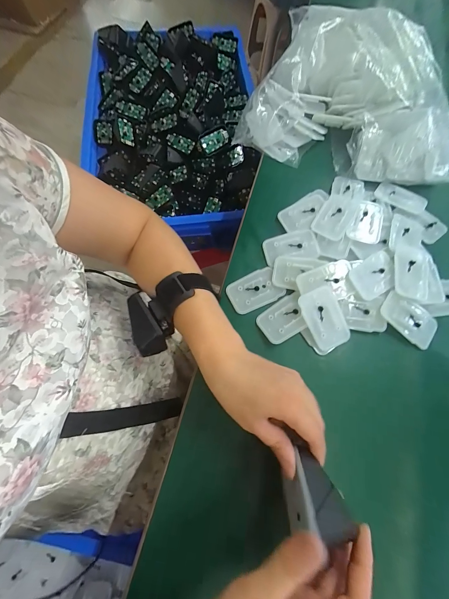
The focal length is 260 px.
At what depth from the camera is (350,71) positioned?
38.2cm

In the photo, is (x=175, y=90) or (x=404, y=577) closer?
(x=404, y=577)

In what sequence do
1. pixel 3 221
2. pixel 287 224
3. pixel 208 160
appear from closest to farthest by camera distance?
pixel 3 221, pixel 287 224, pixel 208 160

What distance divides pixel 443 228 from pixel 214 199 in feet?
1.313

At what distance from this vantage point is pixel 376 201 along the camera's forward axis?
1.167ft

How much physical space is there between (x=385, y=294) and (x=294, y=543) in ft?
0.841

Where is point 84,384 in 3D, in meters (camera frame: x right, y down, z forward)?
(-0.147, 0.088, 0.284)

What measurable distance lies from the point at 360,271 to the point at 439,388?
0.504ft

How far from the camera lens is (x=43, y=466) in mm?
212

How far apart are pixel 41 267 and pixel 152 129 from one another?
52.0cm

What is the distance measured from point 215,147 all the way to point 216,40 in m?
0.327

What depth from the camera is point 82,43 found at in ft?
4.489

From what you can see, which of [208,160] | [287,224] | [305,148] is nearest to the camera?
[287,224]

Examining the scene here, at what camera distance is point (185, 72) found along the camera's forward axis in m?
0.593

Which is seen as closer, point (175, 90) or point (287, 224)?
point (287, 224)

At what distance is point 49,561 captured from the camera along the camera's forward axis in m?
0.464

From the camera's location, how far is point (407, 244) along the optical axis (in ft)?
1.068

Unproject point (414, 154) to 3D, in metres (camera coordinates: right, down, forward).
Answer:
(0.263, -0.201, 0.347)

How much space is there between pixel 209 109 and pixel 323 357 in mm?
590

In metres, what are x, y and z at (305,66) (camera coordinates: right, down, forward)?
(0.128, -0.368, 0.394)

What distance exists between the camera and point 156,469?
373 mm

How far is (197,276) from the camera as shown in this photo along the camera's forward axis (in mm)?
283

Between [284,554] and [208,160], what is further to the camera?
[208,160]
